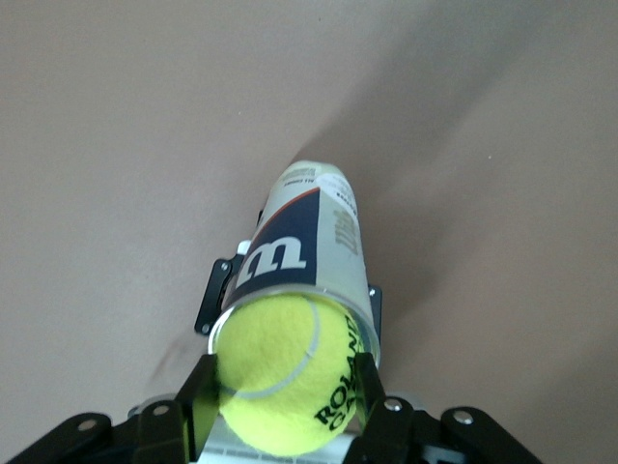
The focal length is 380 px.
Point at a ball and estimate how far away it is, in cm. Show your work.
Position in the image: (286, 348)
Edge pixels: (218, 381), (352, 369)
Size in pixels = sqrt((352 - 218)^2 + (381 - 369)^2) = 135 px
True size ≈ 5.2 cm
Distance = focal length * true size / size in pixels = 380 * 5.2 / 135 = 14.6 cm
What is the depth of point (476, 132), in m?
0.330
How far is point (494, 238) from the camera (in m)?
0.370
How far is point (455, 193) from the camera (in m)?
0.352
